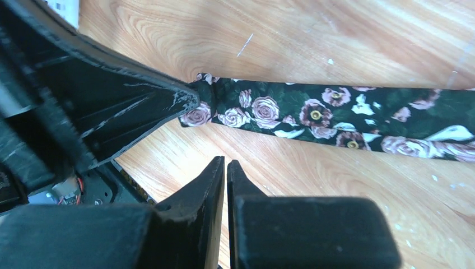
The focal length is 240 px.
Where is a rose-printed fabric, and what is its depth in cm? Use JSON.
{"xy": [414, 123], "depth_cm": 15.1}
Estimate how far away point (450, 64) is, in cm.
14.7
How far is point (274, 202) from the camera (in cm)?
3.4
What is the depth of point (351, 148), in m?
0.182
